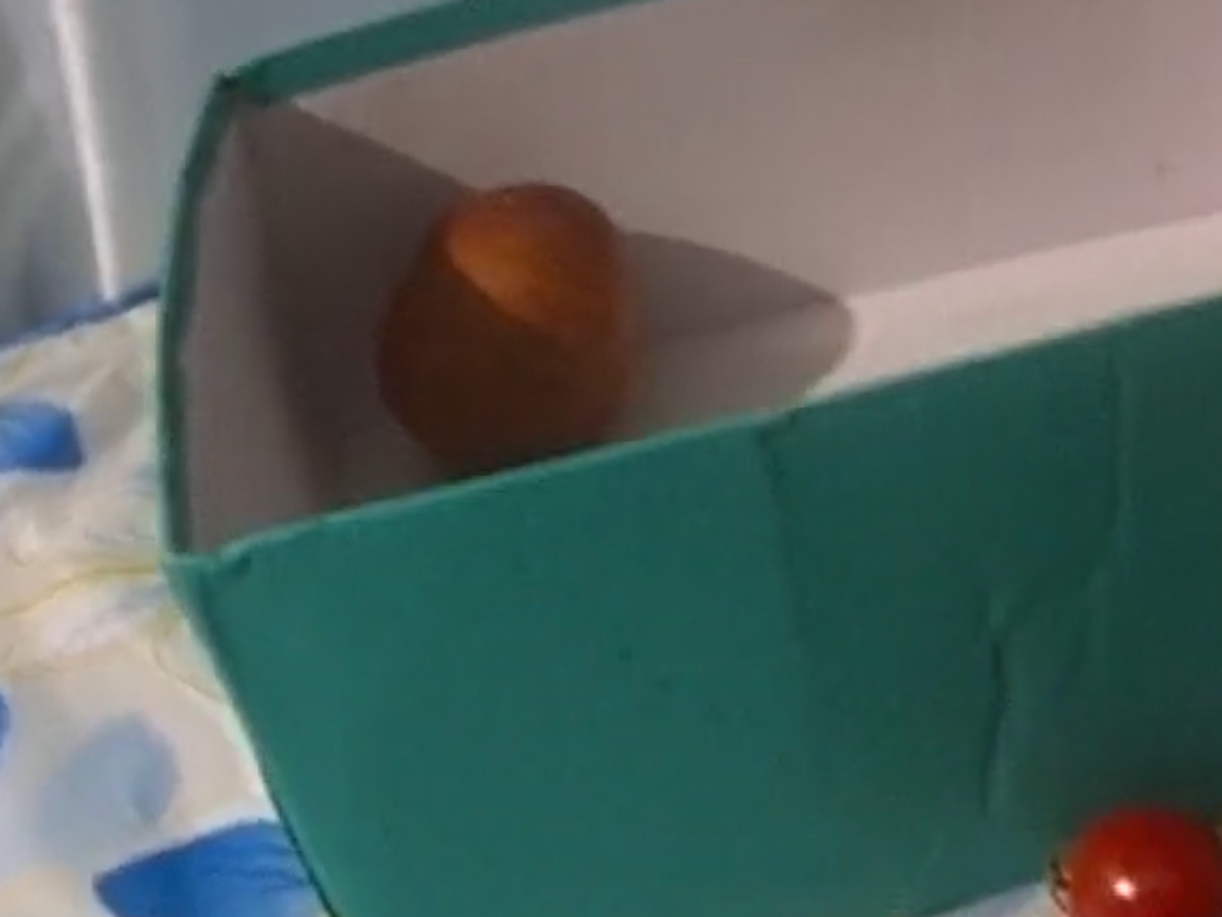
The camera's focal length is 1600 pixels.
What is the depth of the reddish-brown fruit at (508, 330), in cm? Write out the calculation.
Physical span ≈ 5.8 cm
Opposite edges: (378, 343), (639, 317)
Apparent span = sqrt((639 - 378)^2 + (343 - 317)^2) = 262 px
Distance = focal length * physical span / apparent span = 1600 * 5.8 / 262 = 35.4 cm
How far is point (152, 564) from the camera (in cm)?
37.5
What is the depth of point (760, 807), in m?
0.232
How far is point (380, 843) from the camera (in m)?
0.223
